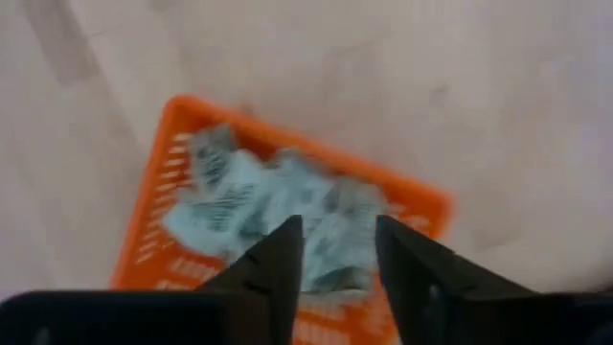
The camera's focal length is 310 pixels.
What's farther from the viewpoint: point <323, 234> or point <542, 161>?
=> point <542, 161>
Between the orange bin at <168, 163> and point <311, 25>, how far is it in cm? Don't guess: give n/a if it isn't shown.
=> 12.5
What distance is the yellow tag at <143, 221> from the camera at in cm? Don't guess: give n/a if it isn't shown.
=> n/a
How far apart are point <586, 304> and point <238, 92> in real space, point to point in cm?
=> 19.8
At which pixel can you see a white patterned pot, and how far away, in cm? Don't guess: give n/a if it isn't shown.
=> n/a
